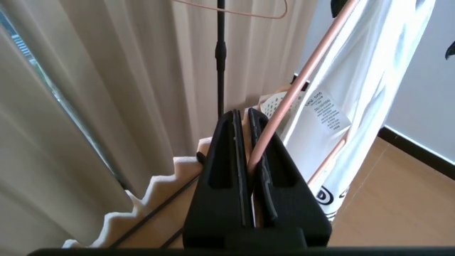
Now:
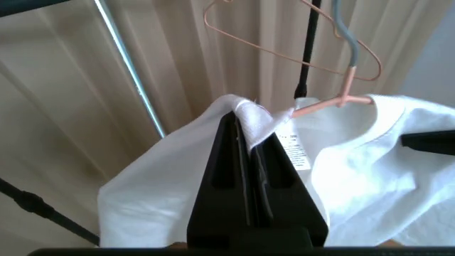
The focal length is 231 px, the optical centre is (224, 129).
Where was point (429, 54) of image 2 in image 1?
[317, 21]
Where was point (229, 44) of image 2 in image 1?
[138, 2]
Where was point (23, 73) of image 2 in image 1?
out of view
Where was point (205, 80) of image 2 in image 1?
[116, 44]
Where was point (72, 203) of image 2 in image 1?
out of view
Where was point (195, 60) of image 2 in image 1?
[99, 18]
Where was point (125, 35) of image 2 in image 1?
out of view
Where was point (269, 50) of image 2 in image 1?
[183, 10]
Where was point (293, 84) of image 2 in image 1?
[211, 49]
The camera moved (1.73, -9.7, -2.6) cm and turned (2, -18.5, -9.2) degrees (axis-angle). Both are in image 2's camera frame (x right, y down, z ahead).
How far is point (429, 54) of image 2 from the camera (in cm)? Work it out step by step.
Same point in image 1: (317, 21)
Lens distortion: small
Corrected for the turn = (317, 21) rotated by (-2, 18.5, 9.2) degrees = (439, 33)
Parallax in y = 33 − 54 = -21 px
Pixels from centre = 33 − 129 = -96 px
Depth = (focal length × move down − pixels from centre × move ahead) ÷ parallax = (231 × (-9.7) − (-96) × (-2.6)) ÷ (-21) = (-2240.7 − 249.6) ÷ (-21) = -2490.3 ÷ (-21) = 118.6 cm
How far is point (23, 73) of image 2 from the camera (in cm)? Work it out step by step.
Same point in image 1: out of view, so can't triangulate
Depth ≈ 52.9 cm
